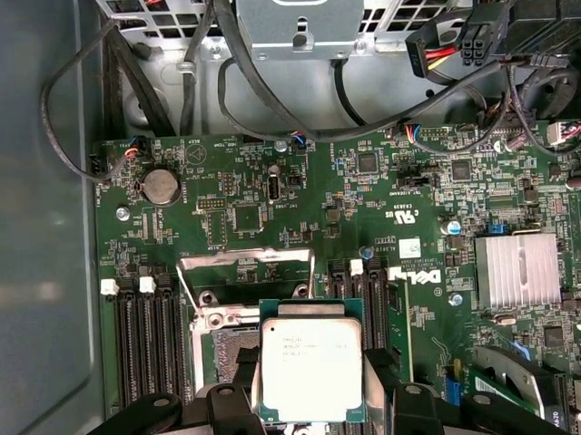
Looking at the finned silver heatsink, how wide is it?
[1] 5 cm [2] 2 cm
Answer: [1] 5 cm
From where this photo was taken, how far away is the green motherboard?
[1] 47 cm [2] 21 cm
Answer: [2] 21 cm
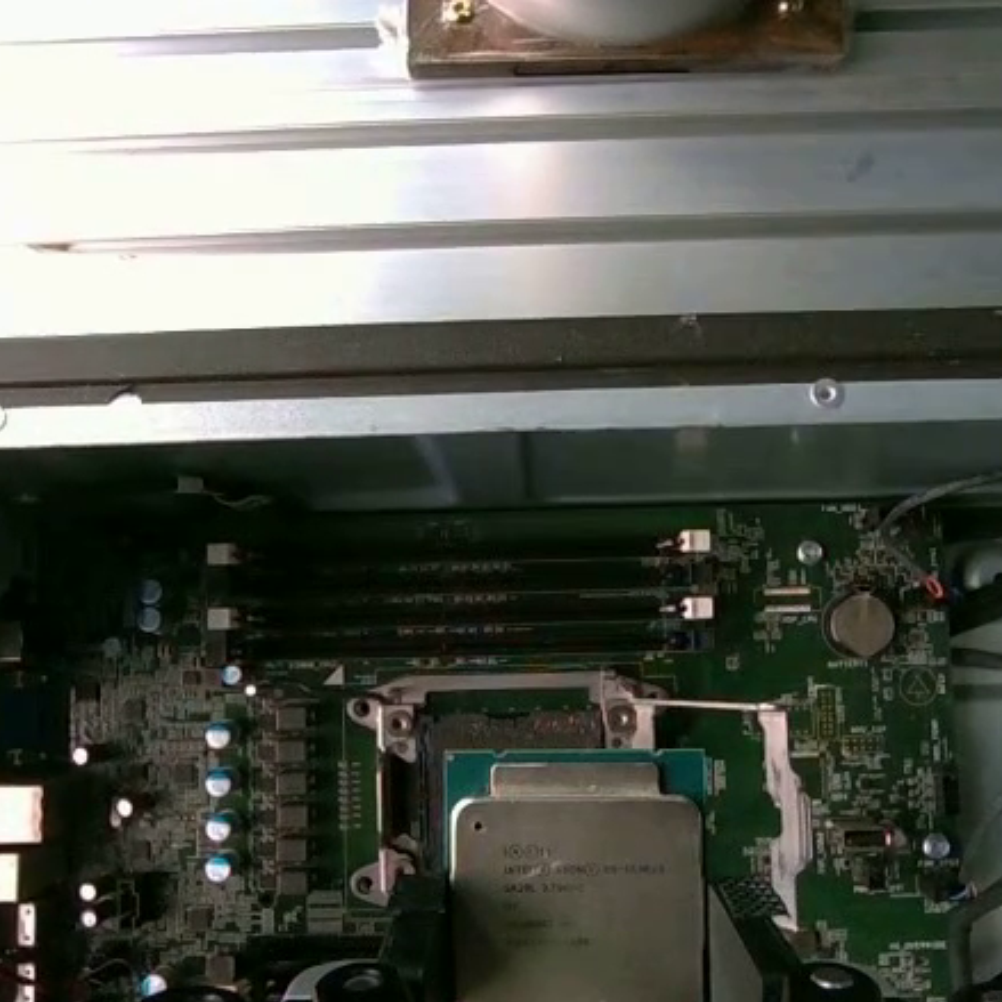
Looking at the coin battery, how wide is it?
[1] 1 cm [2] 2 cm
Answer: [2] 2 cm
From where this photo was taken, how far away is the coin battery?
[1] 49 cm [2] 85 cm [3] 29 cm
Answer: [3] 29 cm
